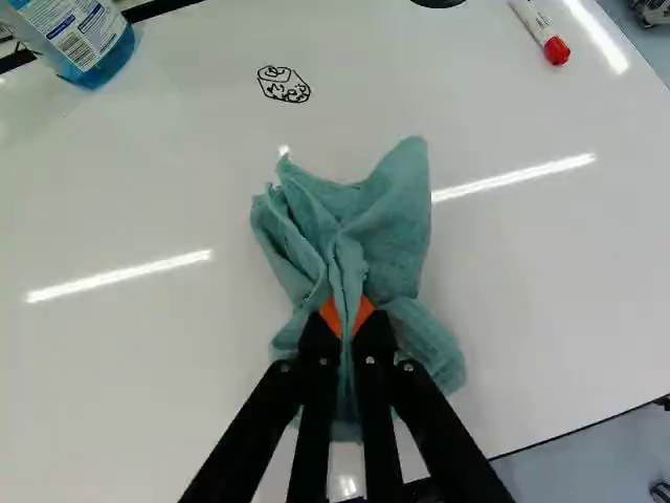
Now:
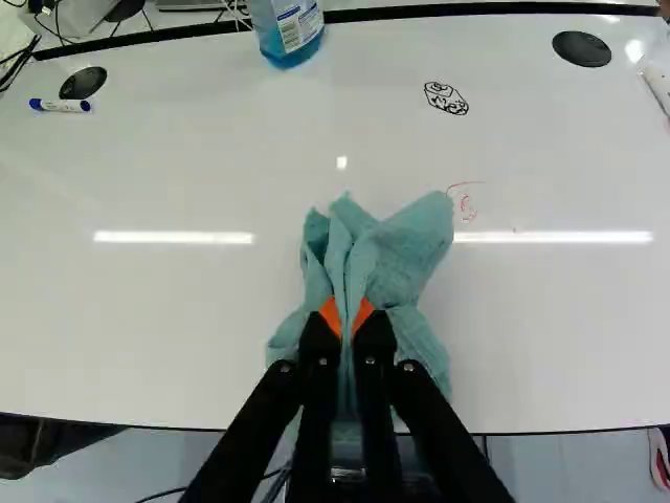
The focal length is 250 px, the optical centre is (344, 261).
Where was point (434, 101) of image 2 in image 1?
[271, 90]
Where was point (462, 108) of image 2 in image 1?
[303, 93]
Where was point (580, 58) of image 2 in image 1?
[432, 0]
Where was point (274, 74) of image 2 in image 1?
[86, 95]
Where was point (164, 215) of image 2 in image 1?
out of view
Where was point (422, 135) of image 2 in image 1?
[259, 138]
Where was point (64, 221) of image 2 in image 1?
out of view
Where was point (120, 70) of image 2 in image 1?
out of view
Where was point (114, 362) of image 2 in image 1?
out of view
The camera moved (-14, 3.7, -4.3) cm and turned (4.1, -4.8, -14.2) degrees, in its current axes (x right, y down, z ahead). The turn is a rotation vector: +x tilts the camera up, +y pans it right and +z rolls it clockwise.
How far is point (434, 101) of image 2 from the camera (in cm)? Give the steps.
Match in image 1: (271, 90)
Lens distortion: small
Corrected for the turn = (271, 90) rotated by (-4.1, 4.8, 14.2) degrees = (335, 108)
Parallax in x = 335 - 434 = -99 px
Pixels from centre = 335 - 344 = -9 px
Depth = (focal length * move right - pixels from centre * move ahead) / parallax = (250 * (-14) - (-9) * (-4.3)) / (-99) = (-3500 - 38.7) / (-99) = -3538.7 / (-99) = 35.7 cm
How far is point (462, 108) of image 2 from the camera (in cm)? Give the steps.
Match in image 1: (303, 93)
Lens distortion: small
Corrected for the turn = (303, 93) rotated by (-4.1, 4.8, 14.2) degrees = (364, 116)
Parallax in x = 364 - 462 = -98 px
Pixels from centre = 364 - 344 = 20 px
Depth = (focal length * move right - pixels from centre * move ahead) / parallax = (250 * (-14) - 20 * (-4.3)) / (-98) = (-3500 - (-86)) / (-98) = -3414 / (-98) = 34.8 cm
